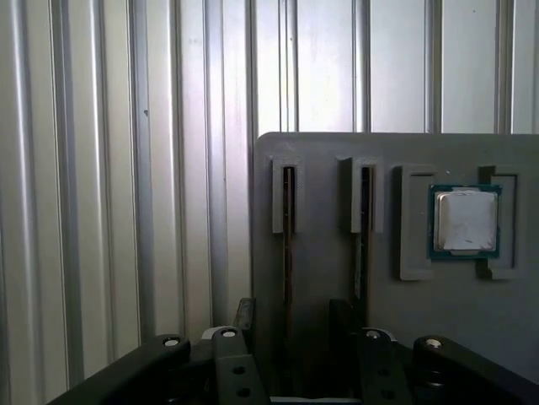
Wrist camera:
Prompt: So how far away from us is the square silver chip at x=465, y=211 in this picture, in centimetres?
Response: 16.3 cm.

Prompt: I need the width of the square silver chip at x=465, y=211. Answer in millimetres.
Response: 32 mm.

